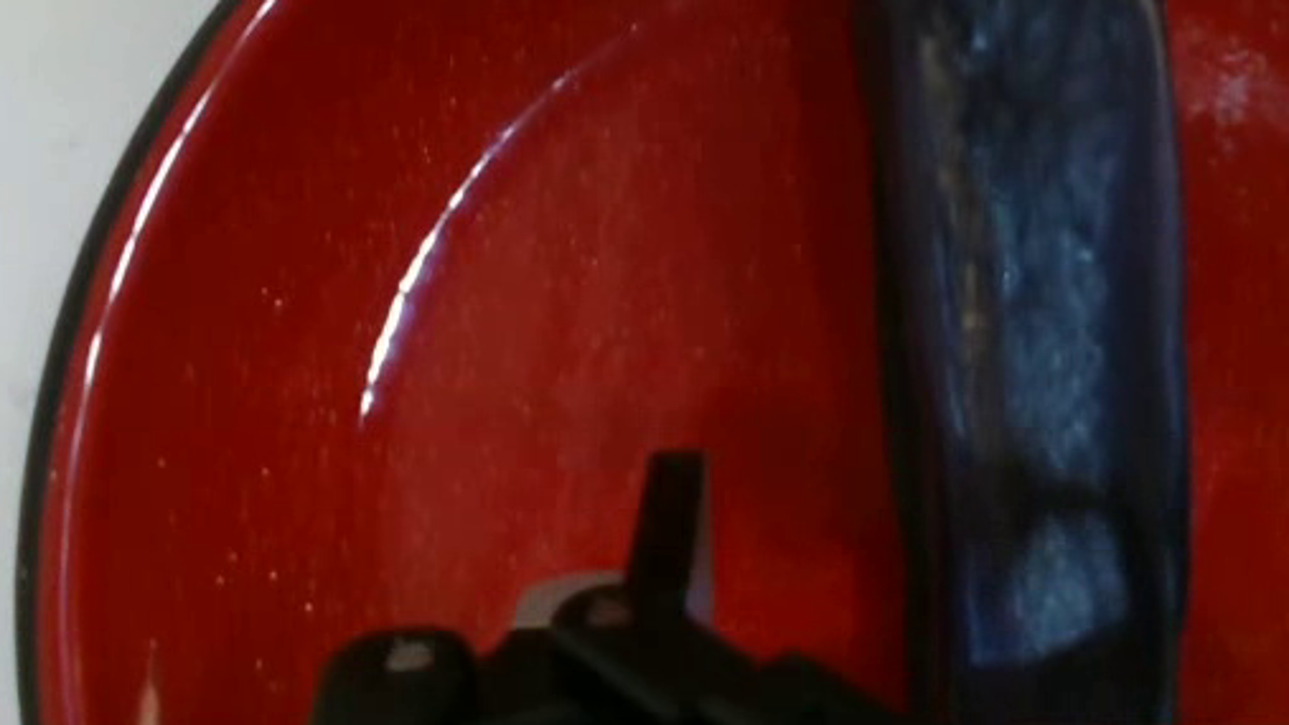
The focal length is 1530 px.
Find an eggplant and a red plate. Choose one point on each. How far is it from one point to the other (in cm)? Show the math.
Eggplant: pixel (1018, 82), depth ≈ 19.3 cm
Red plate: pixel (486, 209), depth ≈ 22.6 cm
Gap in the image plane ≈ 7.4 cm
Depth gap = 22.6 - 19.3 = 3.3 cm
Total distance = √(gap in the image plane² + depth gap²) = √(7.4² + 3.3²) = 8.1 cm
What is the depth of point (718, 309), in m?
0.225
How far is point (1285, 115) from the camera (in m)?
0.231
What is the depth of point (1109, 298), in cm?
19.1
